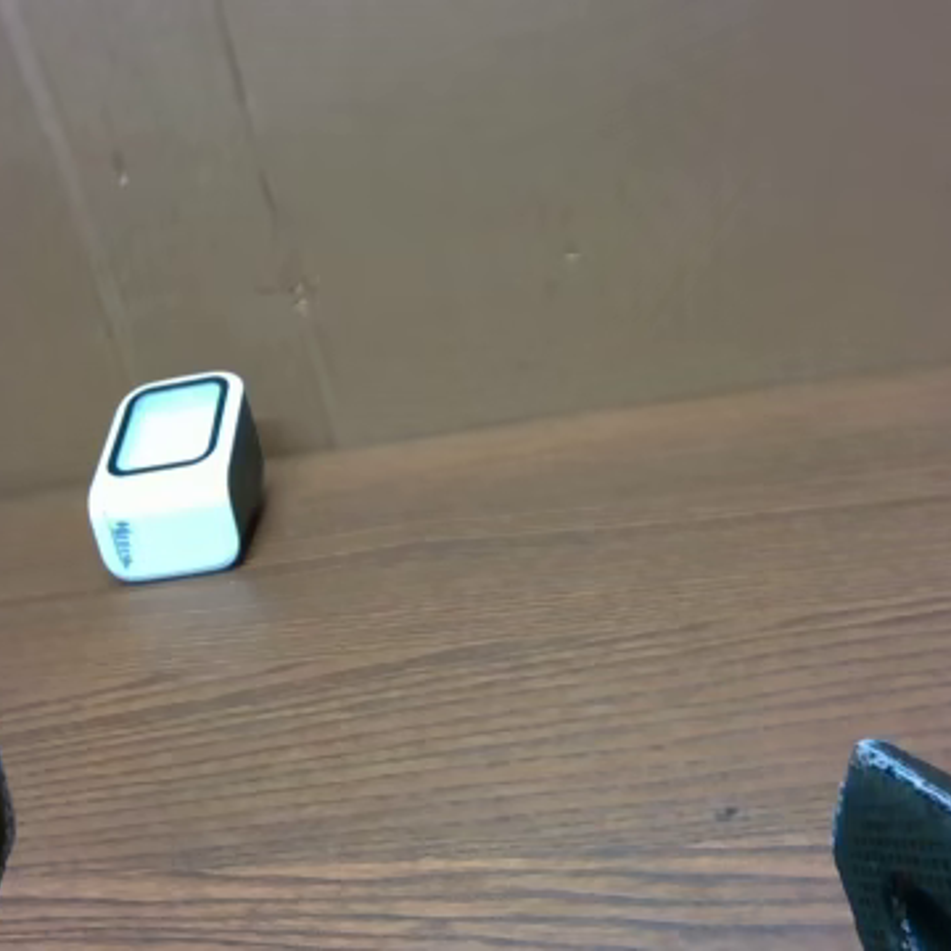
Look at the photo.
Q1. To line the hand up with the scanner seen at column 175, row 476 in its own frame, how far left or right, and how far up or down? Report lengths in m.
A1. Aligning the claw with the scanner seen at column 175, row 476 in the gripper's own frame takes 0.147 m left and 0.143 m down.

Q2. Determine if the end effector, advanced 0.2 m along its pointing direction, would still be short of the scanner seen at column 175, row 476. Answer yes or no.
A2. yes

